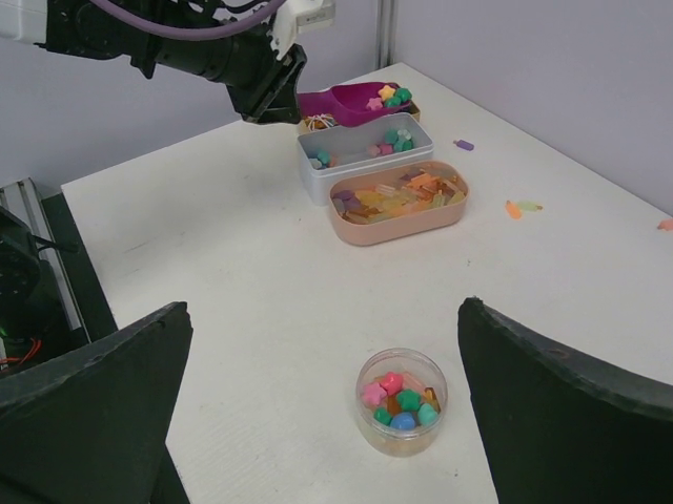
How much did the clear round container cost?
Can't tell from the photo
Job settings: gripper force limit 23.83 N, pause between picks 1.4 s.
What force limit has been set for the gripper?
23.83 N
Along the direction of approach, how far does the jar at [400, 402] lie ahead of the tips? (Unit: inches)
3.4
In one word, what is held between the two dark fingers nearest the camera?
Nothing
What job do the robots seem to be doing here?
They seem to be sorting small colourful pieces into containers.
